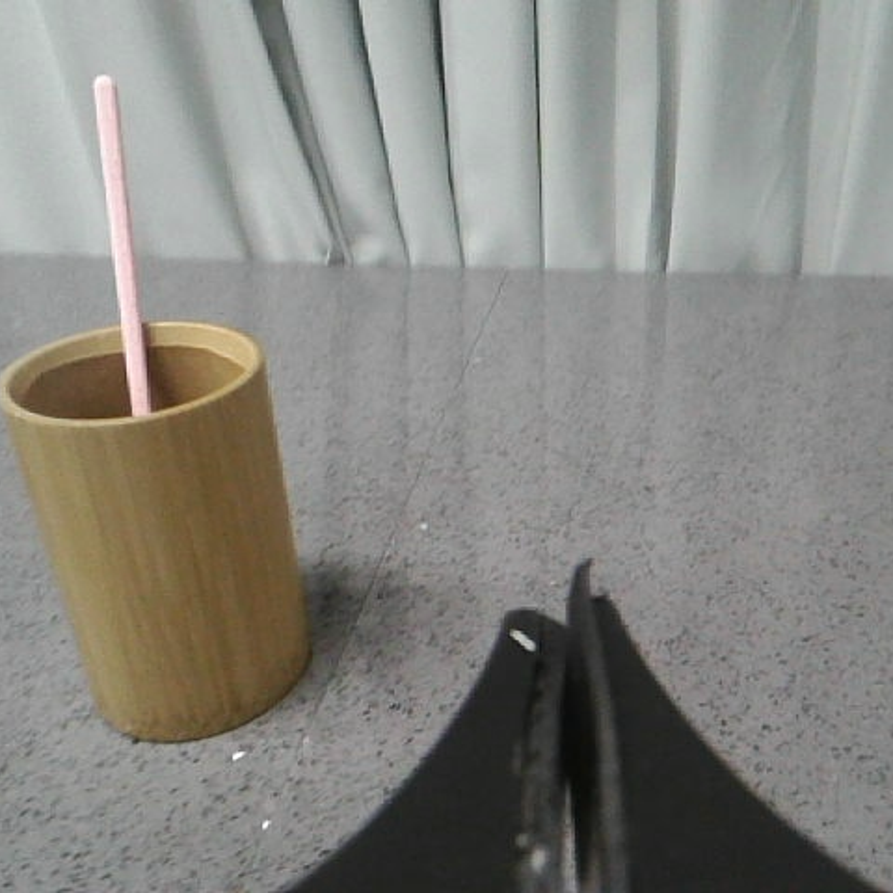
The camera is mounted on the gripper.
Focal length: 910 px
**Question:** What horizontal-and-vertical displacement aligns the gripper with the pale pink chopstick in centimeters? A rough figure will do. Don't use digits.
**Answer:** left sixteen centimetres / up two centimetres

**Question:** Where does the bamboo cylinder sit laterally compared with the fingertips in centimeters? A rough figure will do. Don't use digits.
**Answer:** left twelve centimetres

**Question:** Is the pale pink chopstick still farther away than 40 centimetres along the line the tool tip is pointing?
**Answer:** no

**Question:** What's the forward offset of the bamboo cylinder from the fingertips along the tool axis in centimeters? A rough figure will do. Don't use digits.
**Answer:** sixteen centimetres

